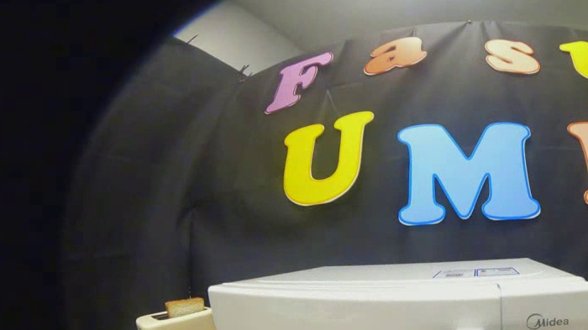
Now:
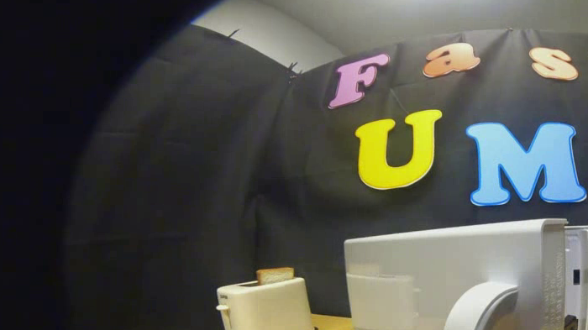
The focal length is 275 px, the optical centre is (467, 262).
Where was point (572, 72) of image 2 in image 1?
[533, 65]
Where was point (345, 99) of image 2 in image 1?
[282, 103]
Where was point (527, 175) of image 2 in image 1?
[467, 186]
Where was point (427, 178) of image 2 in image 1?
[353, 192]
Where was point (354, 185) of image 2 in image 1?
[279, 201]
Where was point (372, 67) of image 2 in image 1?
[314, 67]
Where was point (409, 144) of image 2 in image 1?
[335, 152]
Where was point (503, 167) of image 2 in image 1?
[439, 178]
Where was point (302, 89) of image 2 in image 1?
[246, 93]
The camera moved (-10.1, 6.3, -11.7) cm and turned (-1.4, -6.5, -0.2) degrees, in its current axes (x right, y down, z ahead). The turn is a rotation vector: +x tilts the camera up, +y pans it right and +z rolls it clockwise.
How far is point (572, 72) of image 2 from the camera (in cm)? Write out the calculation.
In image 1: (533, 65)
Lens distortion: too large to triangulate
Estimated depth ≈ 72.9 cm
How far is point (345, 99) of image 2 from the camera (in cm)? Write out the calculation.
In image 1: (282, 103)
Lens distortion: too large to triangulate
Estimated depth ≈ 82.3 cm
